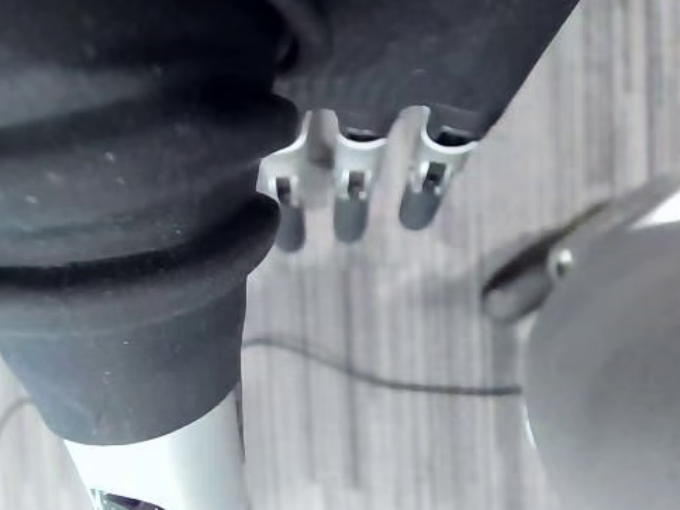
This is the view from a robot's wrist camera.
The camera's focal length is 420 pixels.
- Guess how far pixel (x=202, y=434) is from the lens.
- Its depth is about 7 cm.
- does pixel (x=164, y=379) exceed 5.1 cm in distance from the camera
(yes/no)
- yes
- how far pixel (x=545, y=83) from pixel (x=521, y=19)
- Close to 59 cm.
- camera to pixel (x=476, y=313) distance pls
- Close to 59 cm.
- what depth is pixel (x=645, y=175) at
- It's roughly 55 cm from the lens.
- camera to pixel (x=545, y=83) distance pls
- Its depth is about 58 cm.
